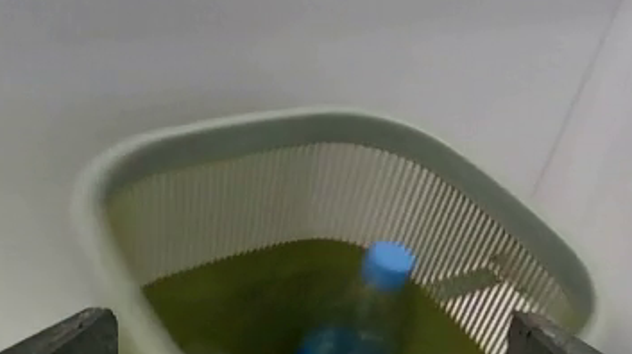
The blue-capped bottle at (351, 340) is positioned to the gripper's right.
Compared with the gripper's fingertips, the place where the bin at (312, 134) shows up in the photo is higher.
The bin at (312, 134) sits 0.339m from the gripper's fingertips.
